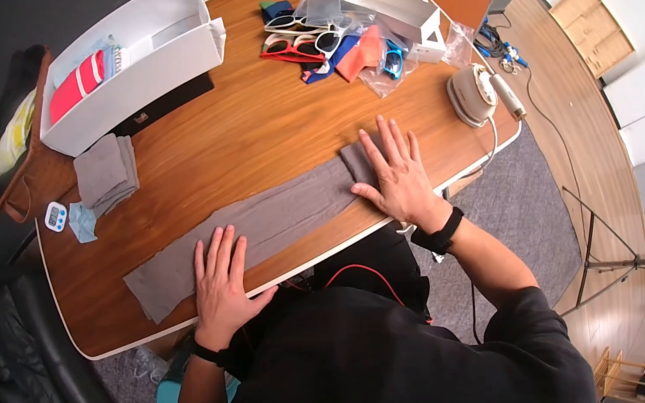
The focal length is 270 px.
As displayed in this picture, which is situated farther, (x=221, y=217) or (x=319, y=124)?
(x=319, y=124)

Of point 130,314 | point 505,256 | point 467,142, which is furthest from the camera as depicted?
point 467,142

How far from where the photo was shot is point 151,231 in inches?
16.94

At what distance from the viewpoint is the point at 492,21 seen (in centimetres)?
137.0

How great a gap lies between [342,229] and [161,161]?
0.379m

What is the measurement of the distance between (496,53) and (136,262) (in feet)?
6.999

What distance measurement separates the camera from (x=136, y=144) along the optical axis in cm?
46.0

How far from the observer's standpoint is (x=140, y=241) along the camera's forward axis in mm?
421

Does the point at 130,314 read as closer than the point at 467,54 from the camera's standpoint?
Yes

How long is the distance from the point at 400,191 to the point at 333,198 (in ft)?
0.389

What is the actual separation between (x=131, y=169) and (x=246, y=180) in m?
0.240

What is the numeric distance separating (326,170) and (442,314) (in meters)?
1.029

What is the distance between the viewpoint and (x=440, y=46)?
1.606 feet

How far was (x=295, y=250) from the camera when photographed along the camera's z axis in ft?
1.488

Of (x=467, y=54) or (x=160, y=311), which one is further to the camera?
(x=467, y=54)

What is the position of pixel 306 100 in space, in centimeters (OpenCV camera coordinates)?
(-3.2, -19.8, 50.0)

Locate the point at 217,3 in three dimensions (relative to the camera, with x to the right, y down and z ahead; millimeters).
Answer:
(-289, -524, 528)

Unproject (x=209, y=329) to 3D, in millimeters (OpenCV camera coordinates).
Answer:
(-187, 214, 378)

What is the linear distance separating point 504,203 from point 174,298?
1.500 m

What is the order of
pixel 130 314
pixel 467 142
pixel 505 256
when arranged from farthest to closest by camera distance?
pixel 467 142
pixel 130 314
pixel 505 256

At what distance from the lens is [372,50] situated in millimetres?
485

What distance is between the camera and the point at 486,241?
363 mm

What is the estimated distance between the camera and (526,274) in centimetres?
33.2
